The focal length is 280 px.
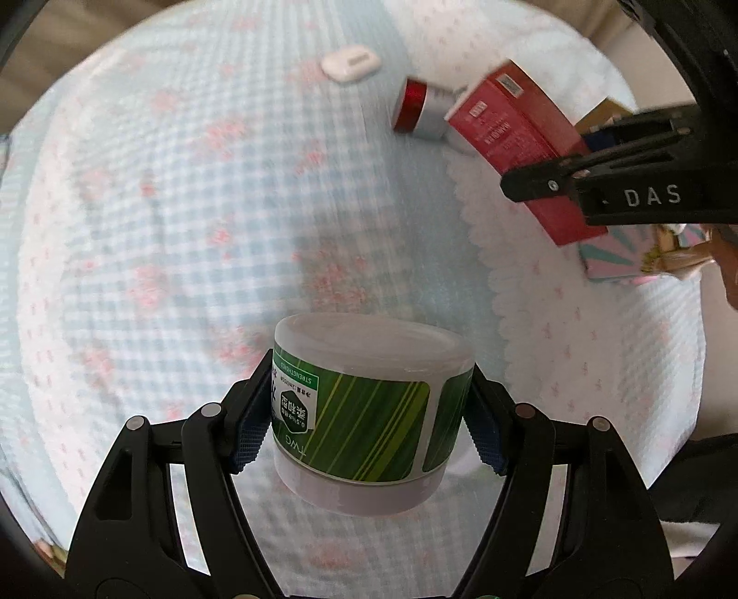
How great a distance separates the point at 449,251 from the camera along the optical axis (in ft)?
0.674

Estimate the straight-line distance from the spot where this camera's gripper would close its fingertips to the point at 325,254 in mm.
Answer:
89

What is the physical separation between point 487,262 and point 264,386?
0.184 m

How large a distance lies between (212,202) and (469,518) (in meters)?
0.343

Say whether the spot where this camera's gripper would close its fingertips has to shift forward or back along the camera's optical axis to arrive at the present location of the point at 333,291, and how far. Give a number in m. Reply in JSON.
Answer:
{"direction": "forward", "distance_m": 0.060}

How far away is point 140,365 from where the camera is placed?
0.163 m

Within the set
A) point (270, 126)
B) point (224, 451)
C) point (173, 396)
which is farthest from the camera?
point (270, 126)

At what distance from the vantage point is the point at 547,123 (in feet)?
0.431

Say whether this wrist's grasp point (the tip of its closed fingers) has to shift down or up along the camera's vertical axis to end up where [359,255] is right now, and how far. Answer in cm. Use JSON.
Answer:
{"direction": "up", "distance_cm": 5.5}

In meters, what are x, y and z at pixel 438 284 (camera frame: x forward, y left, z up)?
(0.201, -0.051, 0.000)

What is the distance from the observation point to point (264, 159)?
7.74 inches

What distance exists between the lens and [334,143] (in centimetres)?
20.5

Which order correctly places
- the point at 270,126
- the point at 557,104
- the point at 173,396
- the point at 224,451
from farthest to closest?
the point at 557,104 > the point at 270,126 > the point at 173,396 > the point at 224,451

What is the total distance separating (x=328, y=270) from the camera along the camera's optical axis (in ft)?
0.631

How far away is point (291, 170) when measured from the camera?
198 mm

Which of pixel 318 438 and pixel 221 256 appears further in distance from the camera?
pixel 221 256

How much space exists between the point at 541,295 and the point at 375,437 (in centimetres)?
20.8

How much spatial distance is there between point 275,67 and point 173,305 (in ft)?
0.785

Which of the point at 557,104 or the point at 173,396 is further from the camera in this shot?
the point at 557,104

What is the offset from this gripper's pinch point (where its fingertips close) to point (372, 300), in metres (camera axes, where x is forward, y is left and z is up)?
(0.063, -0.004, 0.024)

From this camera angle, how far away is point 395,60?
0.226 metres

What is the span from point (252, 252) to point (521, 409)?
0.599ft

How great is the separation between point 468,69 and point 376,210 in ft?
0.729

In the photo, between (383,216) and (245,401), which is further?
(383,216)

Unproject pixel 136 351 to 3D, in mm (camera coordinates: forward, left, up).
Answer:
(164, 182, -53)

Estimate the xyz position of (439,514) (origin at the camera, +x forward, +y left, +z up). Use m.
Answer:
(0.174, -0.060, -0.193)

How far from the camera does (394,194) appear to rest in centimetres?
20.6
